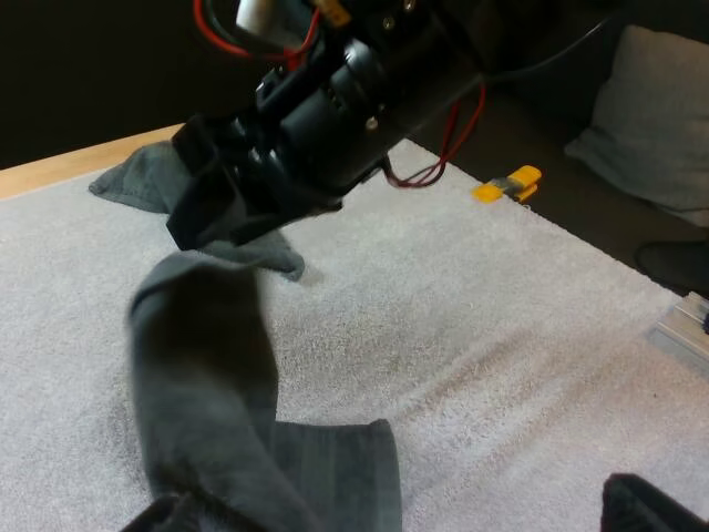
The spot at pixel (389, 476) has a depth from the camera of 460 millimeters.
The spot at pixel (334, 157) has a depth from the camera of 340 millimeters.
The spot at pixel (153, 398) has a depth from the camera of 411 millimeters.
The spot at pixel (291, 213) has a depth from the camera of 361 millimeters.
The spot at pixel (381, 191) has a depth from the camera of 780 millimeters.
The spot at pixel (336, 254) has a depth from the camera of 668 millimeters.
